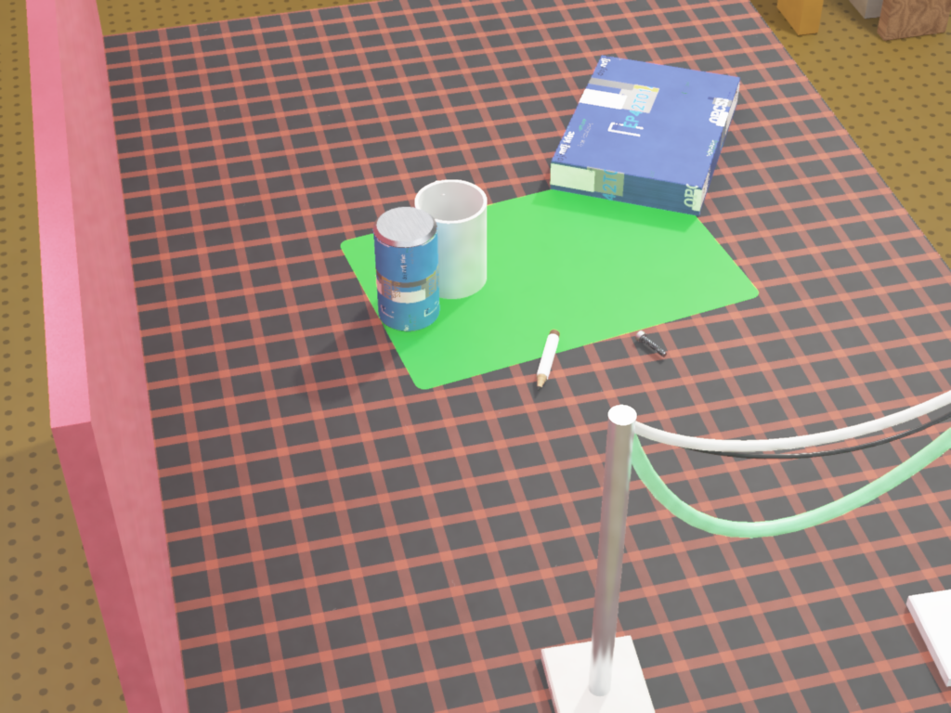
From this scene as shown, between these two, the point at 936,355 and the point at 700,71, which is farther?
the point at 700,71

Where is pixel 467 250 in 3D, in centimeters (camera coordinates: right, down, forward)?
(-0.8, -11.3, 163.1)

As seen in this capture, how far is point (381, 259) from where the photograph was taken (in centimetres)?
157.4

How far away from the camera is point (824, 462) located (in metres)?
1.49

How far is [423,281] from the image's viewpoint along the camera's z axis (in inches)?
62.44

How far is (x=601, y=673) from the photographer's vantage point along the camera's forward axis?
1.25 m

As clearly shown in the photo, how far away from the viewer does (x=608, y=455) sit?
1.08 meters

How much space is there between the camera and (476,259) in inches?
64.90

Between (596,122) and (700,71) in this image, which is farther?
(700,71)

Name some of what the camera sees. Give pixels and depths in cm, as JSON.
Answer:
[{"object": "mug", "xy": [458, 236], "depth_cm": 161.4}, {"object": "marker", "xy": [547, 356], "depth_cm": 158.4}]

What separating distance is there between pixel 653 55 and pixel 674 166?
315 mm

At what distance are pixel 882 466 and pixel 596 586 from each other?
1.410ft

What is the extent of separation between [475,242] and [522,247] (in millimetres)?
117

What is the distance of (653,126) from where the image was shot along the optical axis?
1839 millimetres

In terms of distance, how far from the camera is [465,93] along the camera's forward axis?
197.2cm

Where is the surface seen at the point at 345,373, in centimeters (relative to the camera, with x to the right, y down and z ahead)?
(-13.4, 1.8, 158.5)

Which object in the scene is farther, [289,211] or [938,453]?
[289,211]

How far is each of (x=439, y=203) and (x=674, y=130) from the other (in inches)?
13.29
